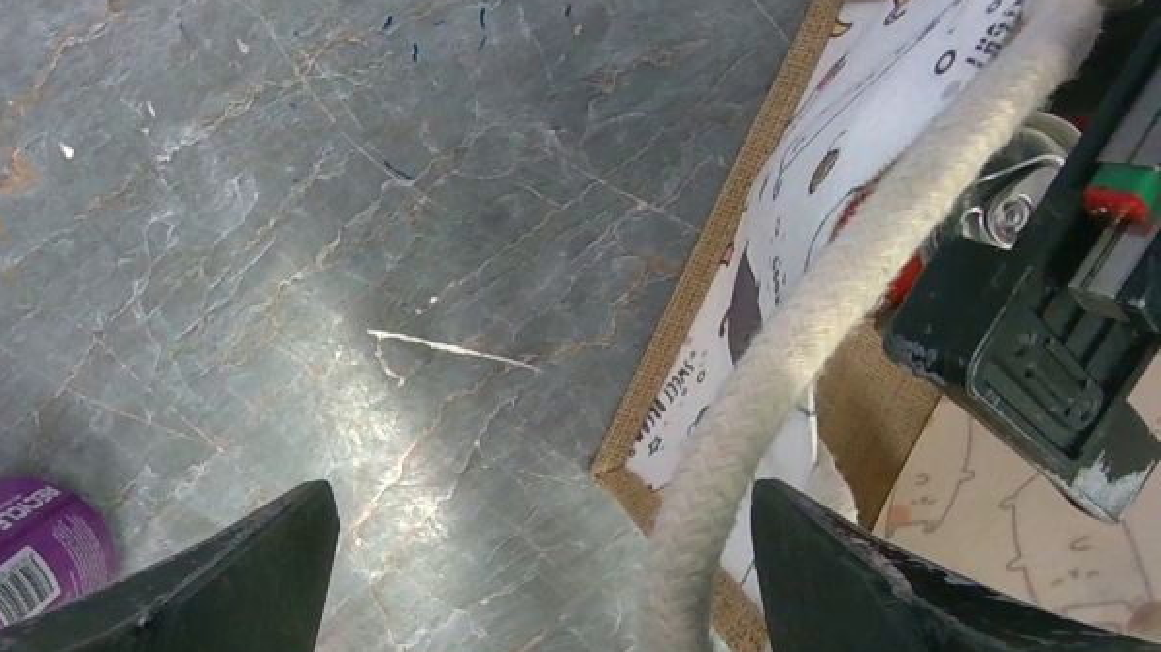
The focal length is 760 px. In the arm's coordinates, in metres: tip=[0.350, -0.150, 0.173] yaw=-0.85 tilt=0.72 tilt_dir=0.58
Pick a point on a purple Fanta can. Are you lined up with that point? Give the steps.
Purple Fanta can: at (10, 550)
Going straight down, the gripper lands at: (496, 376)
Error right in the image ≈ -0.159 m
Error up in the image ≈ -0.043 m
Image right, in the arm's axes = (cos(yaw), sin(yaw)) = (cos(-0.85), sin(-0.85)) = (0.660, -0.751)
Image up, in the arm's axes = (-sin(yaw), cos(yaw)) = (0.751, 0.660)
Move = error right · image right + error up · image up = -0.159 · (0.660, -0.751) + (-0.043) · (0.751, 0.660) = (-0.137, 0.091) m
Goal = tip + move = (0.350, -0.150) + (-0.137, 0.091) = (0.213, -0.059) m
Distance to move = √((-0.137)² + 0.091²) = 0.164 m
Lined up (within 0.02 m)? 0.164 ≥ 0.02, so no
